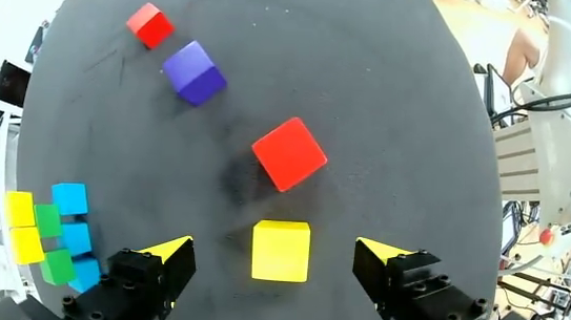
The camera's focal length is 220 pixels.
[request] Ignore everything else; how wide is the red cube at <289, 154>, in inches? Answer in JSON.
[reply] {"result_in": 1.2}
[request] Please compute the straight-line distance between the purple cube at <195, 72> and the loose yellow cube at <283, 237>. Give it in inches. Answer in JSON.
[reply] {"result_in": 4.4}
